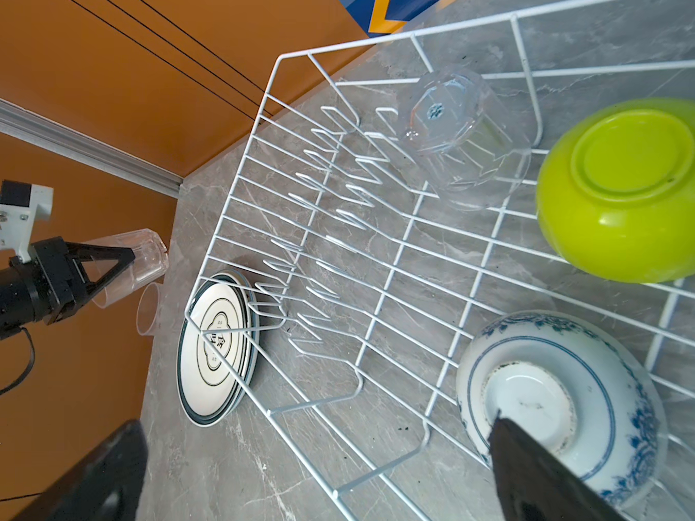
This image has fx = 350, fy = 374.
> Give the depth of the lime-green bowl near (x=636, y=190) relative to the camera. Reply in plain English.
Along the camera's viewing axis, the lime-green bowl near (x=636, y=190) is 20 centimetres out.
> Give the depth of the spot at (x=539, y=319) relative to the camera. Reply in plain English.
Along the camera's viewing axis, the spot at (x=539, y=319) is 24 centimetres out.
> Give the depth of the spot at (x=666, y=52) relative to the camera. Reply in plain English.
Along the camera's viewing axis, the spot at (x=666, y=52) is 28 centimetres out.
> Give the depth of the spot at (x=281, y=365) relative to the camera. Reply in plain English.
Along the camera's viewing axis, the spot at (x=281, y=365) is 46 centimetres out.
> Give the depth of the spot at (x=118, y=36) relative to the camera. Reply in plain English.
Along the camera's viewing axis, the spot at (x=118, y=36) is 48 centimetres out.
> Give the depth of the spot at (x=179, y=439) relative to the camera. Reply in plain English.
Along the camera's viewing axis, the spot at (x=179, y=439) is 58 centimetres out.
